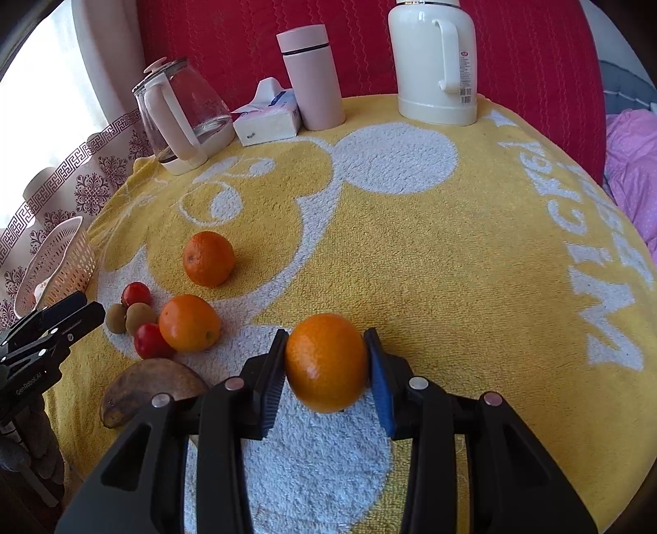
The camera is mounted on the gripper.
* **depth of the orange near (326, 363):** 89 mm.
* **viewer distance to the point at (269, 305):** 155 mm.
* **the point at (394, 206) observed depth:** 185 mm.
* **straight-line distance the point at (347, 325) to the orange near (326, 363):** 20 mm.
* **the point at (263, 266) to the point at (126, 323) dist:** 121 mm.
* **the point at (132, 328) z-depth:** 143 mm.
* **distance from camera to the point at (126, 323):** 145 mm.
